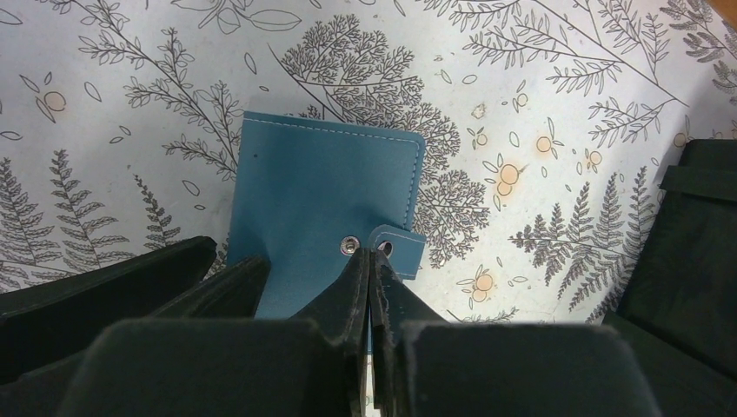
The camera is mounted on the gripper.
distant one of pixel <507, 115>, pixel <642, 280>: pixel <642, 280>
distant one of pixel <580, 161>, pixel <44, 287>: pixel <580, 161>
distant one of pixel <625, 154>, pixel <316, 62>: pixel <625, 154>
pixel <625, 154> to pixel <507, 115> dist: 7.7 centimetres
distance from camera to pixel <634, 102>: 20.1 centimetres
